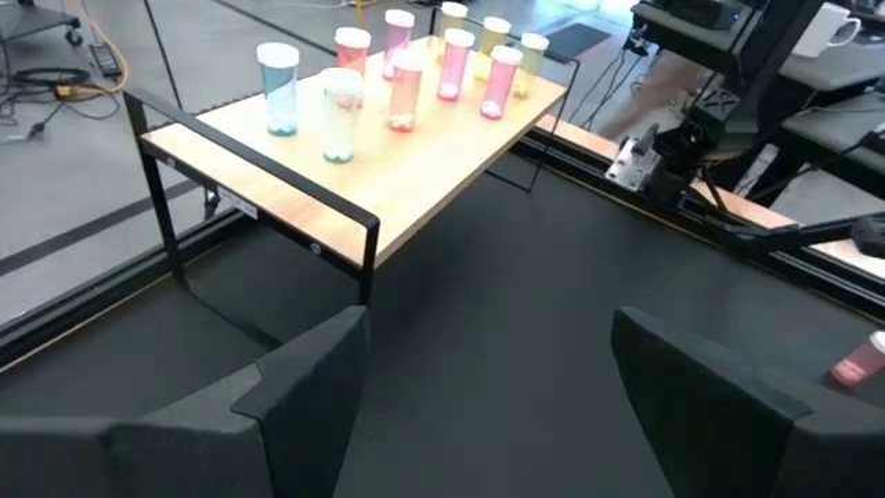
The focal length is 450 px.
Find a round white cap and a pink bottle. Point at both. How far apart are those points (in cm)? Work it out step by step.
Round white cap: pixel (459, 36), depth ~ 41.7 cm
Pink bottle: pixel (505, 56), depth ~ 41.2 cm
Gap across the image ~ 4.7 cm
Depth gap = 41.7 - 41.2 = 0.5 cm
Straight-line distance = sqrt(gap across the image**2 + depth gap**2) = sqrt(4.7**2 + 0.5**2) = 4.7 cm
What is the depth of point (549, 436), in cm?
36.7
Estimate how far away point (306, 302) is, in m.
0.422
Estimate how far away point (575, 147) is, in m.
0.725
